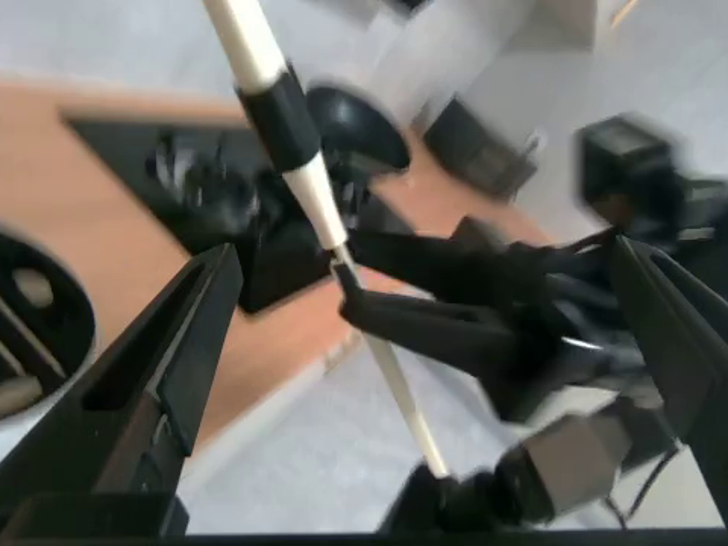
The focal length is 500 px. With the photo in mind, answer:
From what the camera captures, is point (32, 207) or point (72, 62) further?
point (72, 62)

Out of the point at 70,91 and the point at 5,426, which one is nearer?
the point at 5,426

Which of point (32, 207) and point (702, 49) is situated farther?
point (702, 49)

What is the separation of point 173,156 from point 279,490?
41.50 inches

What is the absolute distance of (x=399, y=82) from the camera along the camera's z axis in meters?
1.417

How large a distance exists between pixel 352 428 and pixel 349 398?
0.105 m

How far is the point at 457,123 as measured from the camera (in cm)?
158.5

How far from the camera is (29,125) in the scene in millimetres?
648

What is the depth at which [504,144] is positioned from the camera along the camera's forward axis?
152.3 cm

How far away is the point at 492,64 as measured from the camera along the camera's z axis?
1.727m

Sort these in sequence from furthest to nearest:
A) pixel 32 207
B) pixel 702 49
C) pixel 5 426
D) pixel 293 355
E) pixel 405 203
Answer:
pixel 702 49 > pixel 405 203 > pixel 293 355 > pixel 32 207 > pixel 5 426

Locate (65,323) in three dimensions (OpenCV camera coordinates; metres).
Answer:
(-0.148, 0.025, 0.252)

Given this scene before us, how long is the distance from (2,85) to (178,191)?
25.0 centimetres

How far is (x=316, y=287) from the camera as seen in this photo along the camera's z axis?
2.655 ft

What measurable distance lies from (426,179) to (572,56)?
697 mm

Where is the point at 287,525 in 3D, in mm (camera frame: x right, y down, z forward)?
(-217, 716, 1402)

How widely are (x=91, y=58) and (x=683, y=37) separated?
159.3 centimetres

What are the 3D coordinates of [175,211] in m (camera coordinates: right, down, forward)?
(-0.265, -0.086, 0.710)

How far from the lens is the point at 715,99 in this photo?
4.743ft

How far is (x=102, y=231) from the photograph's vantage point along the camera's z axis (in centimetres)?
59.2

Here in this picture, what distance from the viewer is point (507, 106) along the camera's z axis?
1.729m

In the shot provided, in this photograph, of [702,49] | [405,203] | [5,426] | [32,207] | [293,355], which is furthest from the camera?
[702,49]

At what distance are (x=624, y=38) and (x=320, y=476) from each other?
1.684 m
